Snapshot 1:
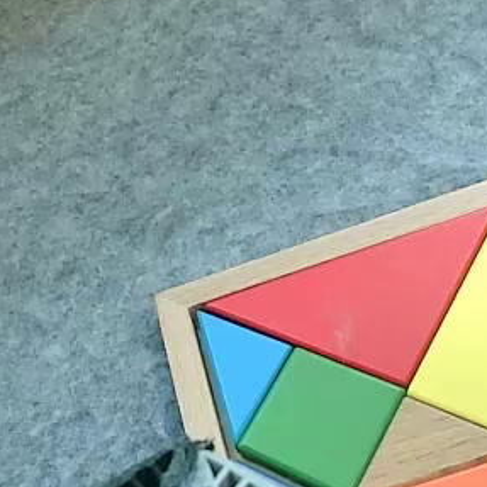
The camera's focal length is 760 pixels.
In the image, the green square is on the right.
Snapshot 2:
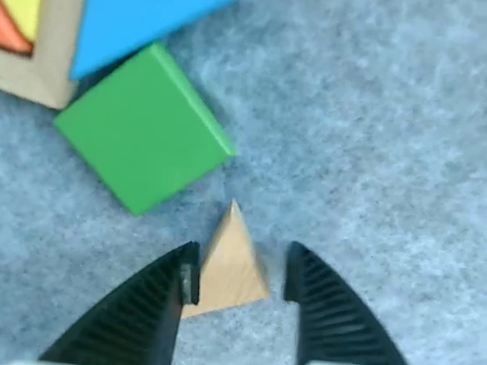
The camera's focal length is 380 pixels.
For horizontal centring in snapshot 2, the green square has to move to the right.
